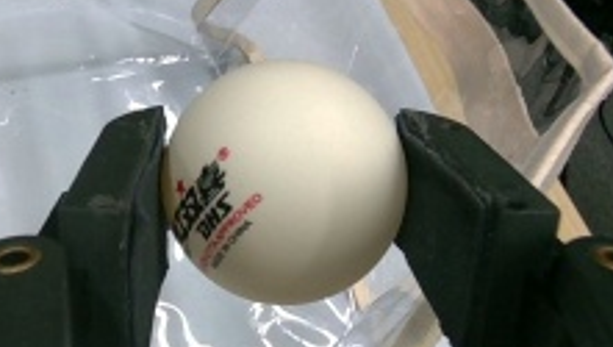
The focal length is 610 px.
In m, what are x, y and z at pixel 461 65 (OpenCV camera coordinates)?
(0.068, -0.048, 0.273)

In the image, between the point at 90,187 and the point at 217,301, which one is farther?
the point at 217,301

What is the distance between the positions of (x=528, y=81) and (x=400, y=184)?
0.507 ft

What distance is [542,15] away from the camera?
0.225 meters

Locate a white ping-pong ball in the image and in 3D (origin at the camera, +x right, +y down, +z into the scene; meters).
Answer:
(284, 179), at (-0.003, 0.001, 0.085)

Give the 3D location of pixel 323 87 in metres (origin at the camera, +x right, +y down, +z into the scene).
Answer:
(0.002, -0.013, 0.093)

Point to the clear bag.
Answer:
(104,68)

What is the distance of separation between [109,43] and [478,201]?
0.328 metres

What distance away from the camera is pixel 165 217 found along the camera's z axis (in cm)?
9.4

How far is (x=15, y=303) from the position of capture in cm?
5.9

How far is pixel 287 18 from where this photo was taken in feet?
1.421

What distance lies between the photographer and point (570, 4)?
151.4 centimetres

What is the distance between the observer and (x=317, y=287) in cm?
9.1

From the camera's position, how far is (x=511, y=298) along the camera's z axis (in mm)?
79

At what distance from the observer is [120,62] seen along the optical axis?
1.178ft

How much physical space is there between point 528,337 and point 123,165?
0.056m

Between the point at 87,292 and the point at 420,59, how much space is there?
1.399ft
